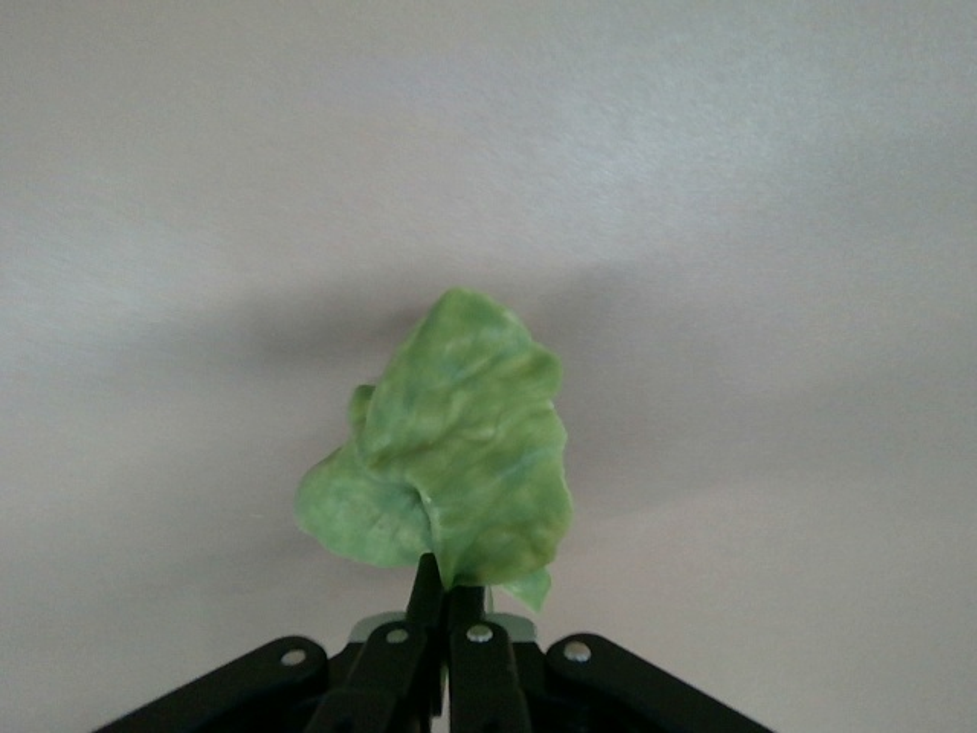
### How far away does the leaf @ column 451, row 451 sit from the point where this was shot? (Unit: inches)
The leaf @ column 451, row 451 sits about 5.6 in away.

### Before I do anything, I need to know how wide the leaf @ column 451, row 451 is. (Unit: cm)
It's about 5.7 cm across.

